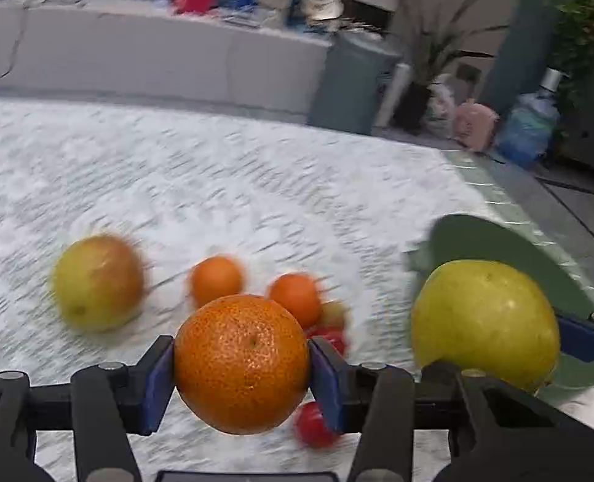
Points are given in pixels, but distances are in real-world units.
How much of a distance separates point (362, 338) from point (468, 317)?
0.20m

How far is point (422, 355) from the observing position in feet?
0.61

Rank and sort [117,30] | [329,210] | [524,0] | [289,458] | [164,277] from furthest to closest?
[524,0] → [117,30] → [329,210] → [164,277] → [289,458]

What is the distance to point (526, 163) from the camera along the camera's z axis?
2.38 meters

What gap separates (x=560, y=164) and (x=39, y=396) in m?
3.22

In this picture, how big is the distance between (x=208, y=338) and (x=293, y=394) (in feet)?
0.10

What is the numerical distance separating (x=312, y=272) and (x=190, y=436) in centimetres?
19.5

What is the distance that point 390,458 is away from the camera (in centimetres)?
6.7

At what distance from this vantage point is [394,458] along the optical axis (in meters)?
0.07

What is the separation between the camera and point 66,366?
0.835 feet

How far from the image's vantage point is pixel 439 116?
2129 mm

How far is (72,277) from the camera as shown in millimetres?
251

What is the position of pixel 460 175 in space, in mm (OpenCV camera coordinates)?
(271, -107, 720)

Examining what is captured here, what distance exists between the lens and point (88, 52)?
135.1cm

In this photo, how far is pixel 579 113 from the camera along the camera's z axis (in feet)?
7.87

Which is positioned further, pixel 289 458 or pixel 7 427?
pixel 289 458

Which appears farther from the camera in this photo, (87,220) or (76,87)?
(76,87)

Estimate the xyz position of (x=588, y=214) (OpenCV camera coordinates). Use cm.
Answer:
(167.7, -14.5, 224.0)

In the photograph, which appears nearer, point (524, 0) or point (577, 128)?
point (524, 0)

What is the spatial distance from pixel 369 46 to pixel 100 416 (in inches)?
64.26

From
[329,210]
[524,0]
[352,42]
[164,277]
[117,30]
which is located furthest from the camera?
[524,0]

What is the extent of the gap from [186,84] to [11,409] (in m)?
1.65

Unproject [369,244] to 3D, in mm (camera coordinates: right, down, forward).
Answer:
(75, 3, 469)
